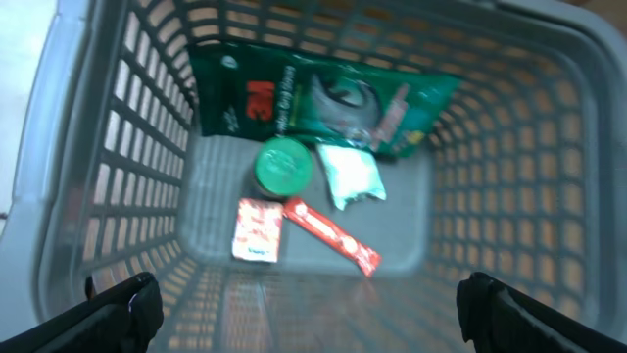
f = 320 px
How far to go forward till I'm level with the red packet at (299,212)? (in inches) A rough figure will do. Digits only. 12
how far ahead along the gripper direction is the grey basket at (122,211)
(in inches) A rough figure will do. Digits only. 5
what sideways move puts the gripper in line with the grey basket? (in inches) A rough figure will do. left: 6
